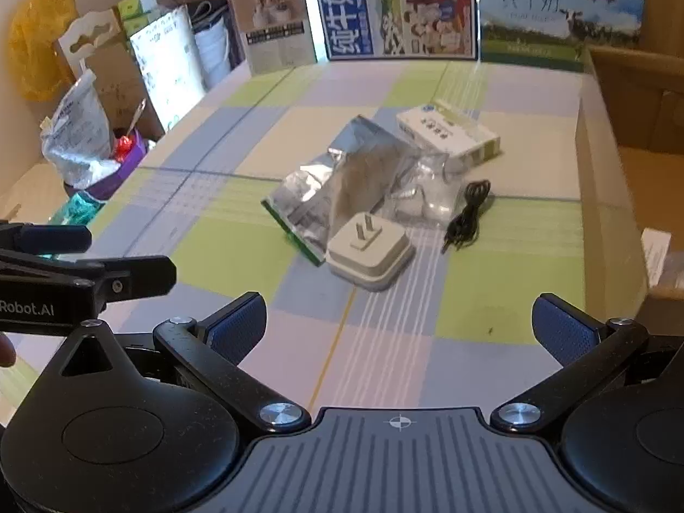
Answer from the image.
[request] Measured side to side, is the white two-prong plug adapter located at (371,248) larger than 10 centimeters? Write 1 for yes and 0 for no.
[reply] 0
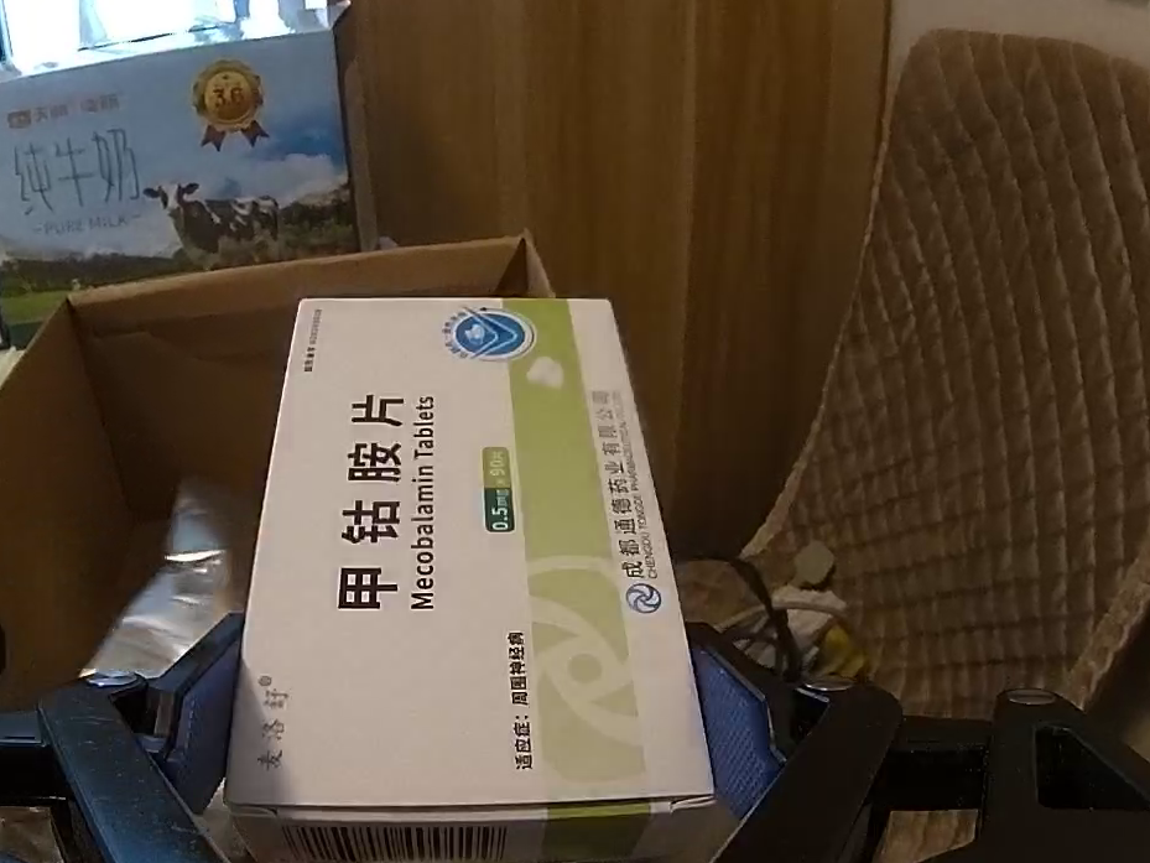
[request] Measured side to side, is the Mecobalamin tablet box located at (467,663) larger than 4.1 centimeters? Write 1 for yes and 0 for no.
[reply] 1
